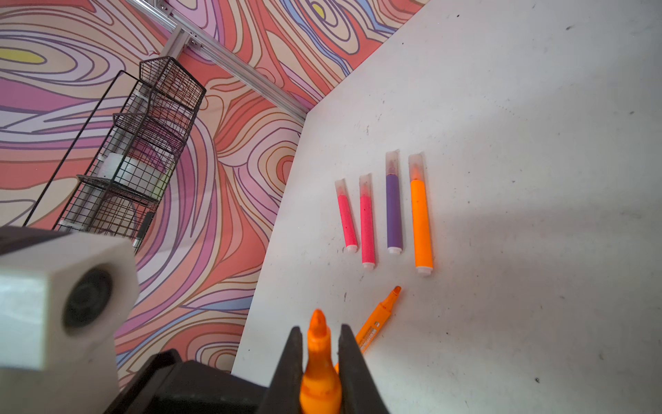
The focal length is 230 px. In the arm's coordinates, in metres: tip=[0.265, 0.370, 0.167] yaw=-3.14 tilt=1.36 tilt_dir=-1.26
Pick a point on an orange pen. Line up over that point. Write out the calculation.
Orange pen: at (419, 201)
Going straight down, the gripper lands at: (490, 374)
Offset right in the image ≈ 0.003 m
Offset up in the image ≈ 0.144 m
Image right, in the arm's axes = (cos(yaw), sin(yaw)) = (cos(-3.14), sin(-3.14)) = (-1.000, -0.002)
Image up, in the arm's axes = (-sin(yaw), cos(yaw)) = (0.002, -1.000)
Move = offset right × image right + offset up × image up = 0.003 × (-1.000, -0.002) + 0.144 × (0.002, -1.000) = (-0.003, -0.144) m
Target = tip + move = (0.265, 0.370) + (-0.003, -0.144) = (0.262, 0.226) m
Distance to move = √((-0.003)² + (-0.144)²) = 0.144 m
Lined up before moving (within 0.02 m)? 0.144 ≥ 0.02, so no
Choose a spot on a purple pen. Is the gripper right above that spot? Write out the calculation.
Purple pen: at (394, 217)
Going straight down, the gripper lands at: (490, 374)
Offset right in the image ≈ -0.031 m
Offset up in the image ≈ 0.146 m
Image right, in the arm's axes = (cos(yaw), sin(yaw)) = (cos(-3.14), sin(-3.14)) = (-1.000, -0.002)
Image up, in the arm's axes = (-sin(yaw), cos(yaw)) = (0.002, -1.000)
Move = offset right × image right + offset up × image up = -0.031 × (-1.000, -0.002) + 0.146 × (0.002, -1.000) = (0.031, -0.146) m
Target = tip + move = (0.265, 0.370) + (0.031, -0.146) = (0.296, 0.224) m
Distance to move = √(0.031² + (-0.146)²) = 0.149 m
Lined up (within 0.02 m)? 0.149 ≥ 0.02, so no
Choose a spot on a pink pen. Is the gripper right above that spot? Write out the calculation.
Pink pen: at (364, 180)
Going straight down, the gripper lands at: (490, 374)
Offset right in the image ≈ -0.060 m
Offset up in the image ≈ 0.230 m
Image right, in the arm's axes = (cos(yaw), sin(yaw)) = (cos(-3.14), sin(-3.14)) = (-1.000, -0.002)
Image up, in the arm's axes = (-sin(yaw), cos(yaw)) = (0.002, -1.000)
Move = offset right × image right + offset up × image up = -0.060 × (-1.000, -0.002) + 0.230 × (0.002, -1.000) = (0.060, -0.230) m
Target = tip + move = (0.265, 0.370) + (0.060, -0.230) = (0.325, 0.140) m
Distance to move = √(0.060² + (-0.230)²) = 0.238 m
Lined up (within 0.02 m)? 0.238 ≥ 0.02, so no
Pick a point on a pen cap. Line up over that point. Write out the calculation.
Pen cap: at (417, 157)
Going straight down, the gripper lands at: (490, 374)
Offset right in the image ≈ 0.019 m (as if seen from straight overhead; perspective puts the point's pixel left of the landing spot)
Offset up in the image ≈ 0.203 m
Image right, in the arm's axes = (cos(yaw), sin(yaw)) = (cos(-3.14), sin(-3.14)) = (-1.000, -0.002)
Image up, in the arm's axes = (-sin(yaw), cos(yaw)) = (0.002, -1.000)
Move = offset right × image right + offset up × image up = 0.019 × (-1.000, -0.002) + 0.203 × (0.002, -1.000) = (-0.019, -0.203) m
Target = tip + move = (0.265, 0.370) + (-0.019, -0.203) = (0.246, 0.167) m
Distance to move = √((-0.019)² + (-0.203)²) = 0.204 m
Lined up before moving (within 0.02 m)? 0.204 ≥ 0.02, so no
